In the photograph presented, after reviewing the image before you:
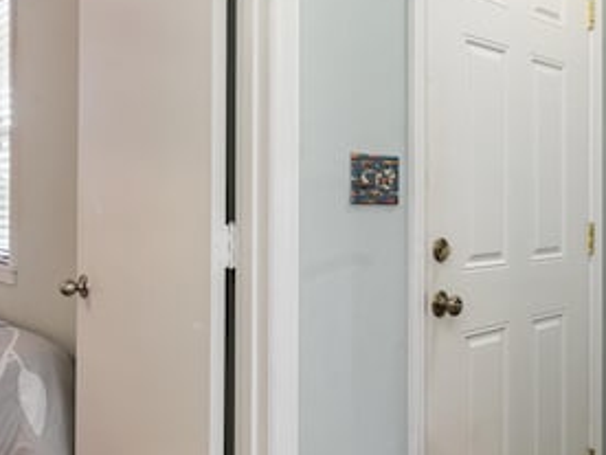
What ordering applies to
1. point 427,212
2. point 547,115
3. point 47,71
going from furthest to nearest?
point 47,71
point 547,115
point 427,212

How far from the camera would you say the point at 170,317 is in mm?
1666

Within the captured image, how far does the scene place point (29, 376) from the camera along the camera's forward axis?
2.34 metres

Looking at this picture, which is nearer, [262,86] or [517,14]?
[262,86]

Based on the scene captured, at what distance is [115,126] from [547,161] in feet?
4.44

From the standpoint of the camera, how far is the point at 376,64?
64.3 inches

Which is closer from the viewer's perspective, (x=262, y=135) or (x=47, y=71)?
(x=262, y=135)

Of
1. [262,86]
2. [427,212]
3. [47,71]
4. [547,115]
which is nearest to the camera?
[262,86]

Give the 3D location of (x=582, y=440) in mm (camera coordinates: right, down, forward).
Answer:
(994, 749, 2384)

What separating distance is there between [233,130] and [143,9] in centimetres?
49

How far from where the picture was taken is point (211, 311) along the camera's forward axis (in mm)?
1524

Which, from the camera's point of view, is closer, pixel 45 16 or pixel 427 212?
pixel 427 212

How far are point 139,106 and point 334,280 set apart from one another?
27.7 inches

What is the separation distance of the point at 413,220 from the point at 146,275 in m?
0.69

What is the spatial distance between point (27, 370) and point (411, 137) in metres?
1.51

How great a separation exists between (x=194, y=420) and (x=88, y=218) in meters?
0.76

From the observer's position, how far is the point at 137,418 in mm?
1841

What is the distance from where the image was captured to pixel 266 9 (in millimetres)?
1420

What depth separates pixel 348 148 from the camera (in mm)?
1581

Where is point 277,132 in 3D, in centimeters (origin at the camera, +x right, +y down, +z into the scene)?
(-5, -20, 143)

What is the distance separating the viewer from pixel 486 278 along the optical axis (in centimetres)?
197

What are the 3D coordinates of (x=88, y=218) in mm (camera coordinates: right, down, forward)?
(-624, -31, 2057)

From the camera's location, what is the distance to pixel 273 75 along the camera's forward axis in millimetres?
1415
